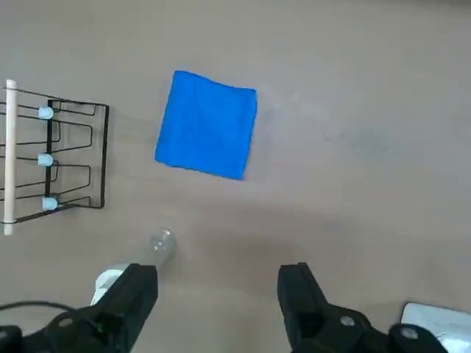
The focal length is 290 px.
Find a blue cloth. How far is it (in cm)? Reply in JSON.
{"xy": [204, 135], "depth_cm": 58.0}
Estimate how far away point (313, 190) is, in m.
0.59
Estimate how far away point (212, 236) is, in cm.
61.9
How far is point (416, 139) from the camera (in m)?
0.57
